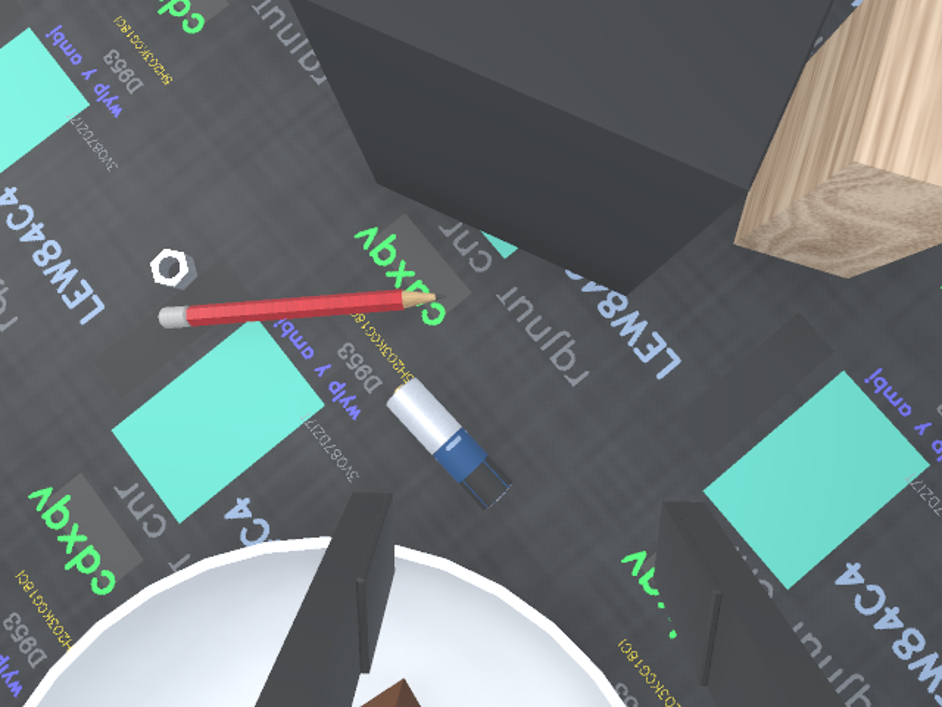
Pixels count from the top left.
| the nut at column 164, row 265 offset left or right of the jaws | left: 13.0 cm |
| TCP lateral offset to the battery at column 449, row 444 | left: 2.1 cm |
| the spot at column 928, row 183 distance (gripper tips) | 13.2 cm |
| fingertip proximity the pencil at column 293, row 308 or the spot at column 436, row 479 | the spot at column 436, row 479 |
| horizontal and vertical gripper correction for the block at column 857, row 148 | right: 8.3 cm, then up: 8.7 cm |
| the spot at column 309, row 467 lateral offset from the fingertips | left: 7.3 cm |
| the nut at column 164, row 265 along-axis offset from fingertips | 9.4 cm |
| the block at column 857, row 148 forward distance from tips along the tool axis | 3.9 cm |
